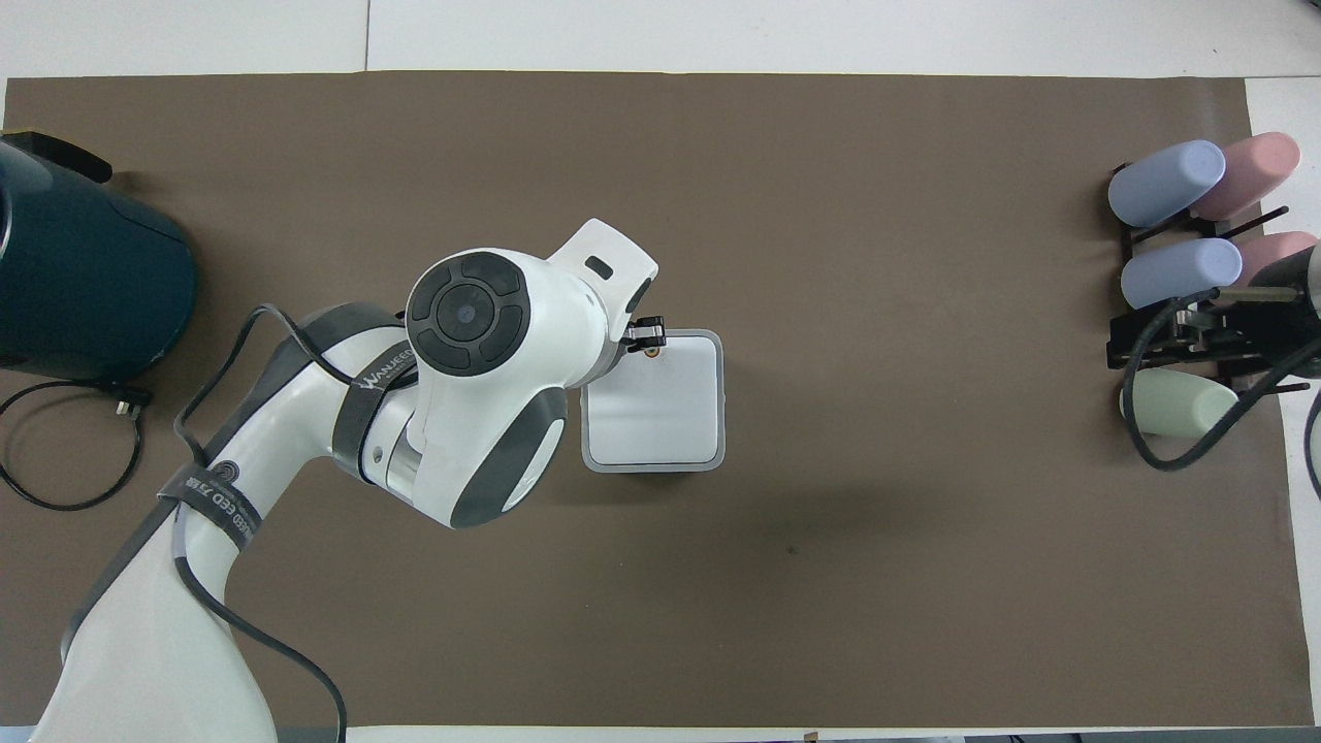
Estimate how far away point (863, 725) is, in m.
0.811
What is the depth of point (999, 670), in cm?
81.5
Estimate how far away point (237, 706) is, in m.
0.337
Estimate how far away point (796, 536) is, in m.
0.838
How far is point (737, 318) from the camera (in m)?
0.865
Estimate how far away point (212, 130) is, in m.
0.895
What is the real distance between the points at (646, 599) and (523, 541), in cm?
16.1
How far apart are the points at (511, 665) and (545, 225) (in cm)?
52.6
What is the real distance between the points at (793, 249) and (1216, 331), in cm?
49.1
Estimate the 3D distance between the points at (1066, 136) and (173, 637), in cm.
101.7
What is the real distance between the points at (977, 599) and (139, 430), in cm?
101.5
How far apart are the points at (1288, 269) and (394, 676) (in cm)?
88.1
